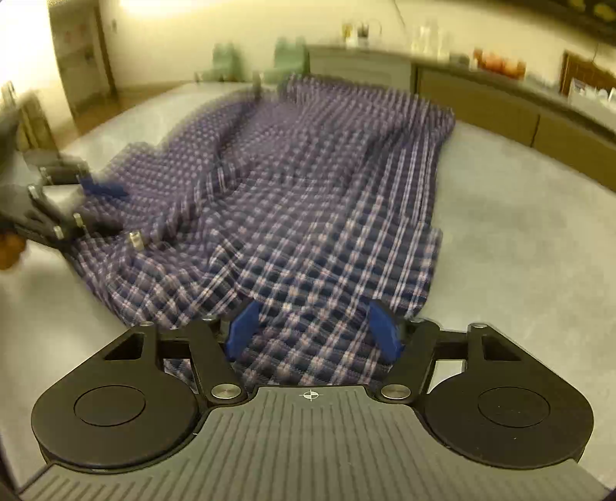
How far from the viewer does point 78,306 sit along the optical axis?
19.3cm

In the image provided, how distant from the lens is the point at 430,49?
1.152 m

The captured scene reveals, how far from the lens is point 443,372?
136 millimetres

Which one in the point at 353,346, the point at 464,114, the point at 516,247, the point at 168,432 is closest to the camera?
the point at 168,432

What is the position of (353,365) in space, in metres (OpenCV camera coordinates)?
(0.023, 0.066, 0.159)

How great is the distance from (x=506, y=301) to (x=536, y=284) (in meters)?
0.047

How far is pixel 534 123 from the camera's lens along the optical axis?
854 millimetres

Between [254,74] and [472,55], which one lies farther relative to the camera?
[254,74]

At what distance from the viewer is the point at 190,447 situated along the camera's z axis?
43 millimetres

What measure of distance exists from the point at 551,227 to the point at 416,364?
1.054ft

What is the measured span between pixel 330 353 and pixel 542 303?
179 mm

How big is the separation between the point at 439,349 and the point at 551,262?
0.765 feet

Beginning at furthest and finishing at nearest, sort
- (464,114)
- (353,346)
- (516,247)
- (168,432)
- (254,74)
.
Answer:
(254,74)
(464,114)
(516,247)
(353,346)
(168,432)

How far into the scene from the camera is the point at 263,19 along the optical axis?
4.922 feet

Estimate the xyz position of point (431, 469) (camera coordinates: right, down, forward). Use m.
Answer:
(0.021, 0.039, 0.037)

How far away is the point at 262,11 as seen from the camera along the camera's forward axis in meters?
1.457

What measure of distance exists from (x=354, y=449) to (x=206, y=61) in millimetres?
2808

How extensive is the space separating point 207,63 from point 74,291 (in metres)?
2.610

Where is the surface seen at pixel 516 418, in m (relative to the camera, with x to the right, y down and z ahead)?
(0.045, 0.037, 0.044)

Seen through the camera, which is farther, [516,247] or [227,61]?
[227,61]

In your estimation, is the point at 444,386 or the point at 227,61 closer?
the point at 444,386

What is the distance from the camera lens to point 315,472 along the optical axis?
0.040 metres

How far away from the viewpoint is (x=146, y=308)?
0.575 feet
